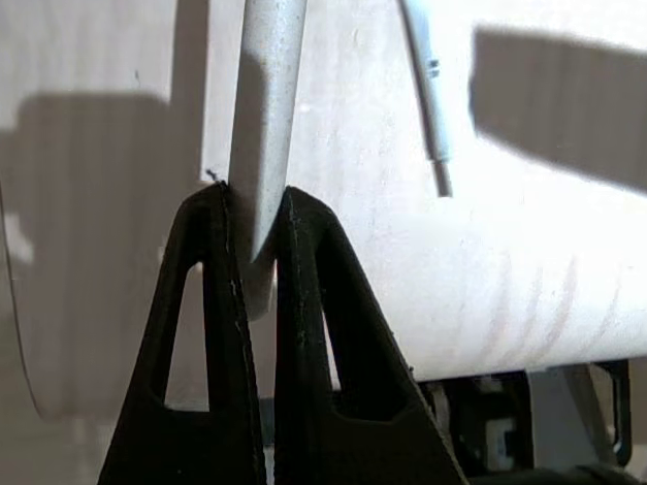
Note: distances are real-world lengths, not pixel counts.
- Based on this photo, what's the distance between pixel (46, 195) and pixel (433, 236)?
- Looks like 12.4 centimetres.
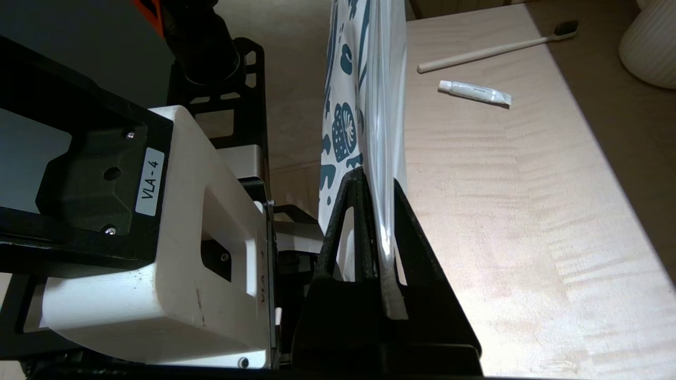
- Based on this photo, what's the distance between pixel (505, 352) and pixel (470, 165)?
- Looks like 16.1 centimetres.
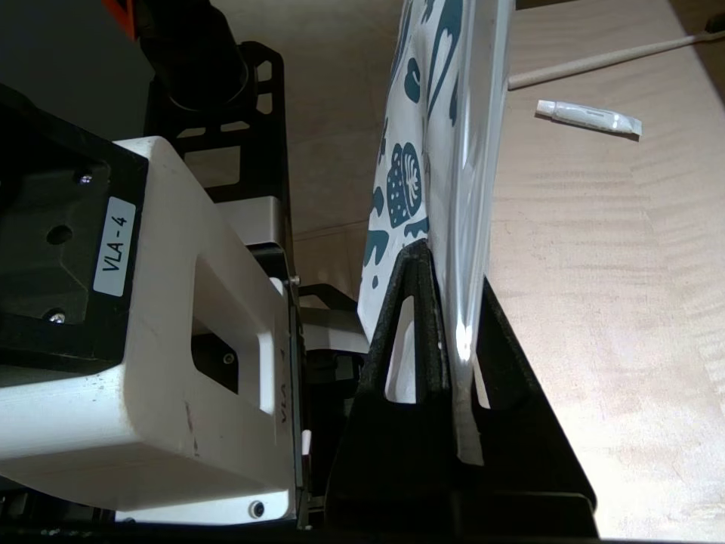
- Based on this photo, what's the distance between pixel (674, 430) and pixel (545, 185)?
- Looks like 17.0 centimetres.
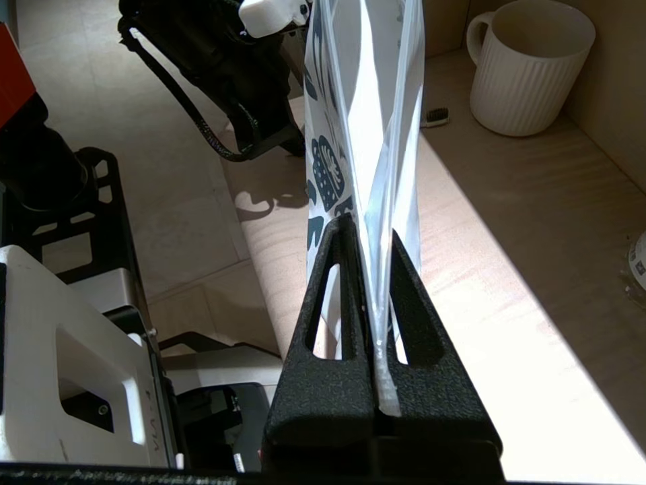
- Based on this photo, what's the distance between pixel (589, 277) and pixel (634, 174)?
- Looks like 12.3 centimetres.
